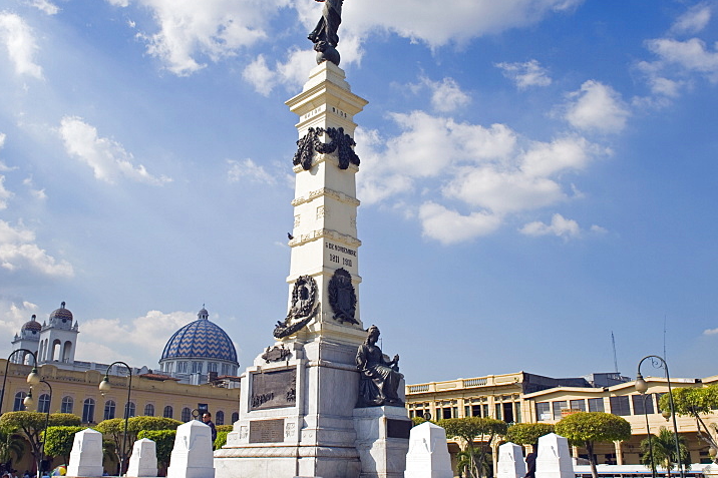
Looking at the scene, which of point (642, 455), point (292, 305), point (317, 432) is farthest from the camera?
point (642, 455)

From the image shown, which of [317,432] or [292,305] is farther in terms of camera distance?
[292,305]

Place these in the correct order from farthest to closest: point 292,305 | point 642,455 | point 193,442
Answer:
point 642,455, point 292,305, point 193,442

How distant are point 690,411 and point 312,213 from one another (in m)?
29.5

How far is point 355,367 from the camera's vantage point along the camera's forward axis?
57.6ft

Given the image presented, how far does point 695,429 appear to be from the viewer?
6307cm

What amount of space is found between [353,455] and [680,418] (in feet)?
192

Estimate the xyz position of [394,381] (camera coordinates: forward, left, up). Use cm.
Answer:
(1715, -86, -348)

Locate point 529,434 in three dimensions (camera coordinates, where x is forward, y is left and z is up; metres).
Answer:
(53.38, -12.85, -14.75)

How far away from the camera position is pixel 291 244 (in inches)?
782

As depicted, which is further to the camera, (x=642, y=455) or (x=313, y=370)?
(x=642, y=455)

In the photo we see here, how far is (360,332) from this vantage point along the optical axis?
1858 centimetres

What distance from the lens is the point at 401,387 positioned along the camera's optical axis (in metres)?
17.7

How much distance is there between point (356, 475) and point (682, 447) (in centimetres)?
5084

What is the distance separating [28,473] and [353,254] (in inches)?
2138

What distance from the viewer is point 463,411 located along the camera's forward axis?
7422 centimetres

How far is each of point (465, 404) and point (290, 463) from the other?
61.6 meters

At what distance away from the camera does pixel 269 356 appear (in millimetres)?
18104

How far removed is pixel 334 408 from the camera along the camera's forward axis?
660 inches

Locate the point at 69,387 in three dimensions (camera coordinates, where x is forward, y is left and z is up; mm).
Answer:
(65134, 27429, -14072)

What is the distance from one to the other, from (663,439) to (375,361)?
49.5 m

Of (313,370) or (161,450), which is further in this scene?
(161,450)

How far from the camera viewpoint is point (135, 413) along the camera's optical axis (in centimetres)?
6907
